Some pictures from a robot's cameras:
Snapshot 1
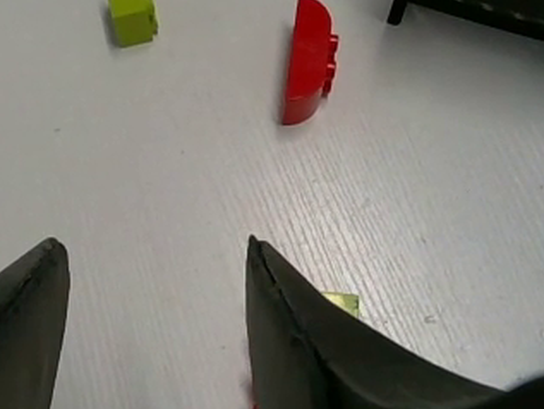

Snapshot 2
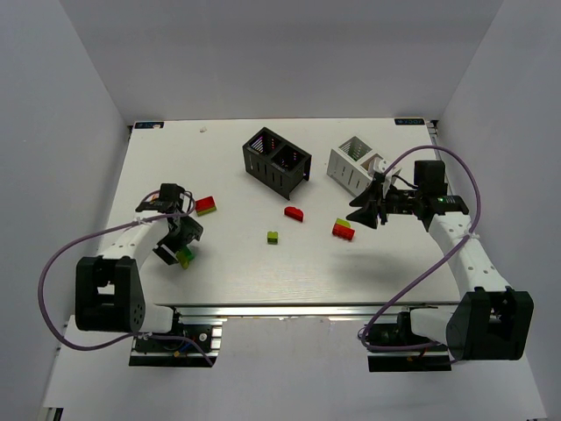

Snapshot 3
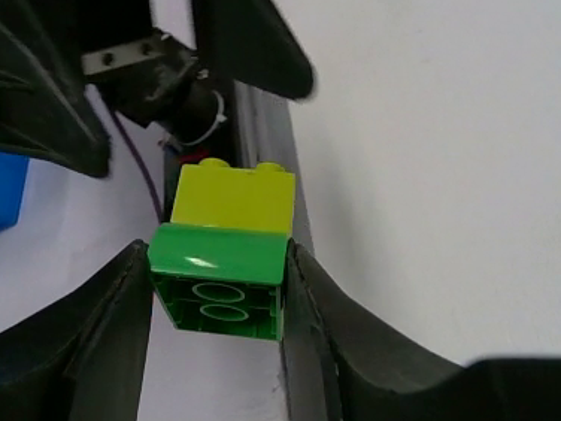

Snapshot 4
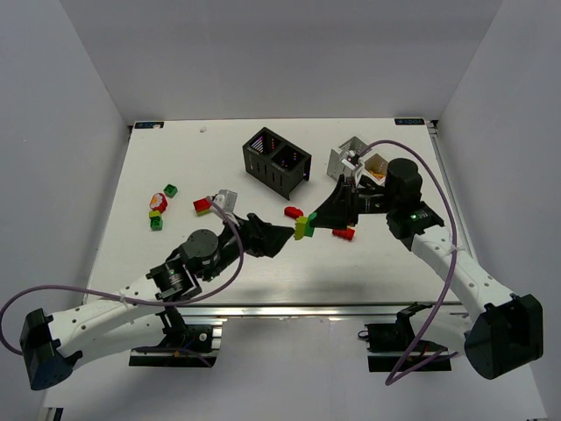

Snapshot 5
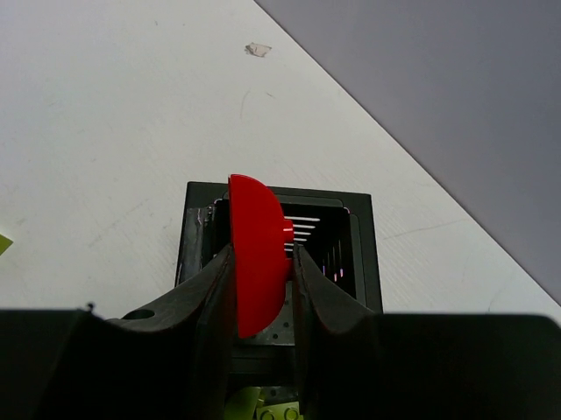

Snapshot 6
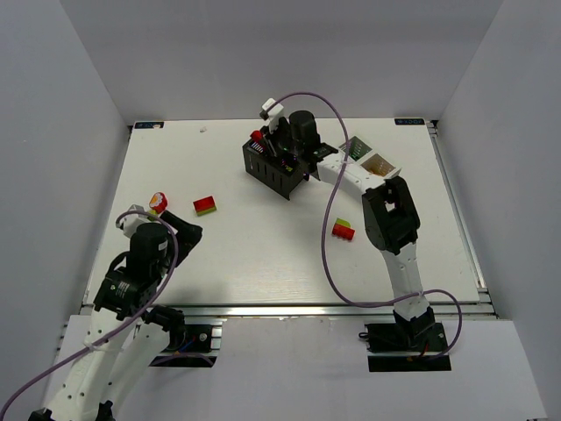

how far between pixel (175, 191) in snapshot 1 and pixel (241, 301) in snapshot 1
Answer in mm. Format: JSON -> {"result_mm": 68}
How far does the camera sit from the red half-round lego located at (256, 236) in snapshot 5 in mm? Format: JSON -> {"result_mm": 135}
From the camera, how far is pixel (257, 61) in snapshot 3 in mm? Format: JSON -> {"result_mm": 238}
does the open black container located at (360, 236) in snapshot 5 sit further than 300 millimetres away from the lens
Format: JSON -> {"result": false}
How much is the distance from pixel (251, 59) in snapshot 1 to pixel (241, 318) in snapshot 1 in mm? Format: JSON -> {"result_mm": 146}
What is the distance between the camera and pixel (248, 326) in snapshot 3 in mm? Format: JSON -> {"result_mm": 162}
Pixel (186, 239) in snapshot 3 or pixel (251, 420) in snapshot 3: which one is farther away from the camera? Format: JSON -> {"result": "pixel (251, 420) in snapshot 3"}
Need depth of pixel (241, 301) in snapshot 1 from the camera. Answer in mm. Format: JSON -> {"result_mm": 339}
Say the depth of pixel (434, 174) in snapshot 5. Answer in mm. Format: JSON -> {"result_mm": 376}
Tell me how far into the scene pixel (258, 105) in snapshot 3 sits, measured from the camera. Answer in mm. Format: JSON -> {"result_mm": 607}
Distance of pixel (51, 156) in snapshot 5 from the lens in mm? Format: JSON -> {"result_mm": 320}
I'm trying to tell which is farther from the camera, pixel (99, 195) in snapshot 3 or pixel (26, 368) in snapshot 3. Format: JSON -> {"result": "pixel (99, 195) in snapshot 3"}
